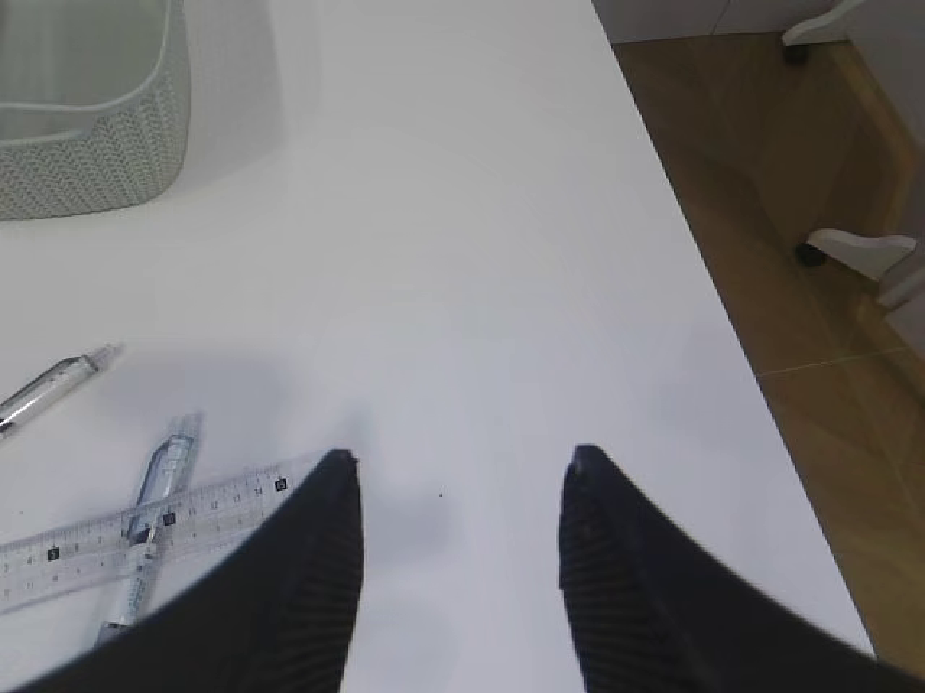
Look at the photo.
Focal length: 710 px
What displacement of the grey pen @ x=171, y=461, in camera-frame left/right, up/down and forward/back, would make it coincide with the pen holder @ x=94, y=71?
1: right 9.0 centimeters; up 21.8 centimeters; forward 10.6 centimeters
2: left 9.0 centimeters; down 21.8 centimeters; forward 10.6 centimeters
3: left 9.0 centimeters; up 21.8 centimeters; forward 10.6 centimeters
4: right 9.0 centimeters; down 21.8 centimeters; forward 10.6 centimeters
3
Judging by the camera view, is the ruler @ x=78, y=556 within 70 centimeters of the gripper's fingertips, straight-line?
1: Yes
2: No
1
